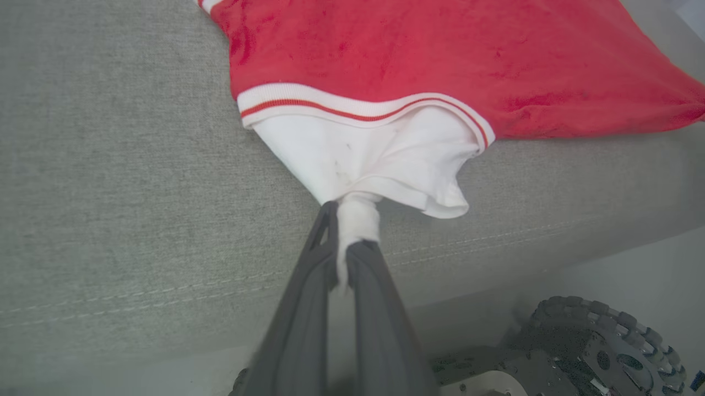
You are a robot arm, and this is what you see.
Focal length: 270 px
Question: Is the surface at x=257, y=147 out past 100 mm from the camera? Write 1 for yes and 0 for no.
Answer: 1

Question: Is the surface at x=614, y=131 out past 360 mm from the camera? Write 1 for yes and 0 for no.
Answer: 0

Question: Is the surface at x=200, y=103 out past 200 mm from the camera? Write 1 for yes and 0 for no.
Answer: 0

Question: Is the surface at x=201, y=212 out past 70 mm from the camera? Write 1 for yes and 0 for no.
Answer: 1

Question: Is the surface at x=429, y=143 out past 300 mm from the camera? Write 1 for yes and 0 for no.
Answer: 0

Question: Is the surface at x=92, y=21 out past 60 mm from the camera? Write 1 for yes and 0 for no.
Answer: 1

